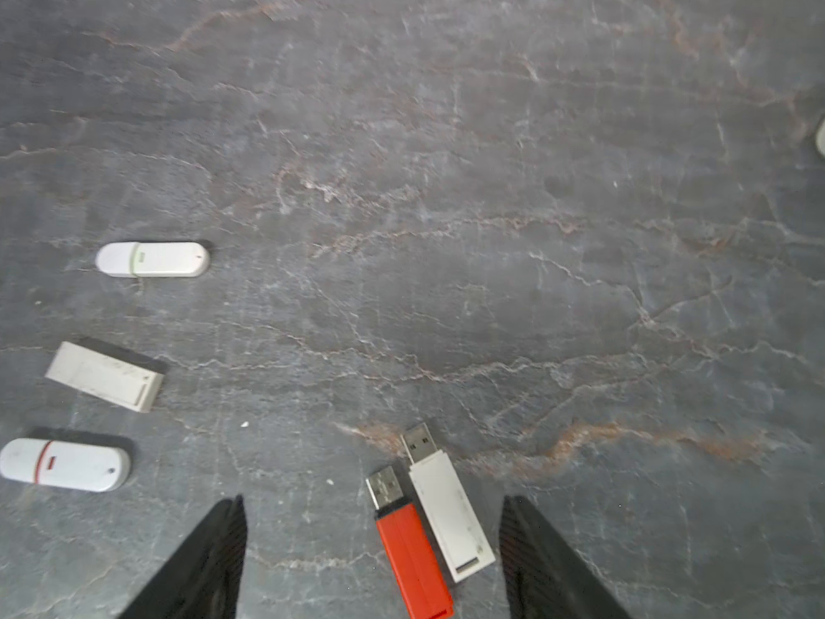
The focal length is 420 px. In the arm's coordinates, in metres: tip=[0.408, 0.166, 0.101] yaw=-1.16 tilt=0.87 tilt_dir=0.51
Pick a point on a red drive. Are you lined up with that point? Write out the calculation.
Red drive: pixel (413, 567)
Where the gripper would land if lowered vertically: (400, 496)
Gap right in the picture ≈ 0.004 m
Gap up in the picture ≈ -0.023 m
Picture right, in the arm's axes = (cos(yaw), sin(yaw)) = (cos(-1.16), sin(-1.16)) = (0.399, -0.917)
Picture up, in the arm's axes = (-sin(yaw), cos(yaw)) = (0.917, 0.399)
Move = gap right · picture right + gap up · picture up = 0.004 · (0.399, -0.917) + (-0.023) · (0.917, 0.399) = (-0.019, -0.013) m
New position = tip + move = (0.408, 0.166) + (-0.019, -0.013) = (0.389, 0.153) m
Distance to move = √((-0.019)² + (-0.013)²) = 0.023 m
Lined up (within 0.02 m)? 0.023 ≥ 0.02, so no
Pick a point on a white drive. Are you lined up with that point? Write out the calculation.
White drive: pixel (451, 519)
Where the gripper would land if lowered vertically: (400, 496)
Gap right in the picture ≈ 0.020 m
Gap up in the picture ≈ -0.007 m
Picture right, in the arm's axes = (cos(yaw), sin(yaw)) = (cos(-1.16), sin(-1.16)) = (0.399, -0.917)
Picture up, in the arm's axes = (-sin(yaw), cos(yaw)) = (0.917, 0.399)
Move = gap right · picture right + gap up · picture up = 0.020 · (0.399, -0.917) + (-0.007) · (0.917, 0.399) = (0.002, -0.021) m
New position = tip + move = (0.408, 0.166) + (0.002, -0.021) = (0.410, 0.145) m
Distance to move = √(0.002² + (-0.021)²) = 0.021 m
Lined up (within 0.02 m)? 0.021 ≥ 0.02, so no
